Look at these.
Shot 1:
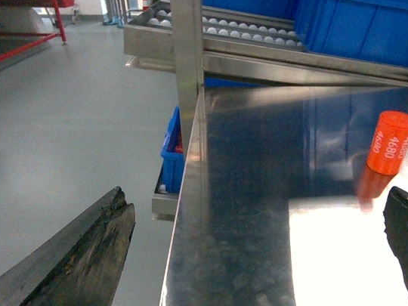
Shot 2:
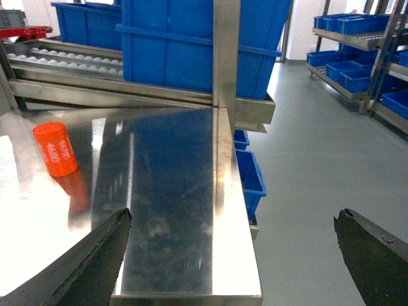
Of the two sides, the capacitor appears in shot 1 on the right.
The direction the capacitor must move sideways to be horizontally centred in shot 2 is right.
